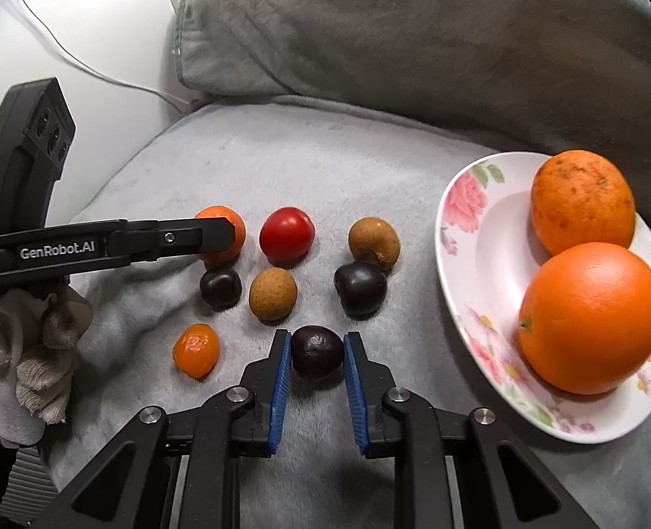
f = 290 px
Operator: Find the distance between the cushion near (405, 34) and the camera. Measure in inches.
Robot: 6.7 inches
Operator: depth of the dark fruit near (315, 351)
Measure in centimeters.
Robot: 11.1 centimeters
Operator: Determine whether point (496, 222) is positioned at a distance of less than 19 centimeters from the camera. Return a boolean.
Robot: true
